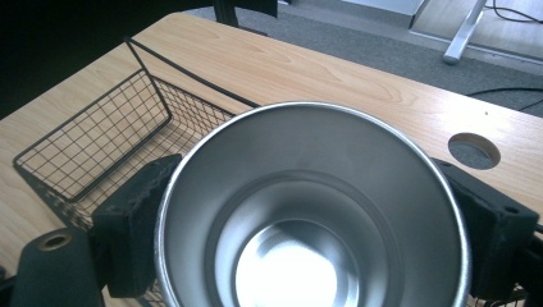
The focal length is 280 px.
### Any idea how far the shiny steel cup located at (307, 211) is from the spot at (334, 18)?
186.3 centimeters.

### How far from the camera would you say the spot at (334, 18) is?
171.5 centimeters.

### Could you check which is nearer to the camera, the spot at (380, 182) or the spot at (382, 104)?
The spot at (380, 182).

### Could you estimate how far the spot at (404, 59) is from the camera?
142.9 centimeters.

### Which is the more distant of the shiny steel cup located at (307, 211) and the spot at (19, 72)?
The spot at (19, 72).

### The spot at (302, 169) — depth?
9.6 centimeters.

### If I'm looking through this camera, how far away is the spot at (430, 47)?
146.9 centimeters.

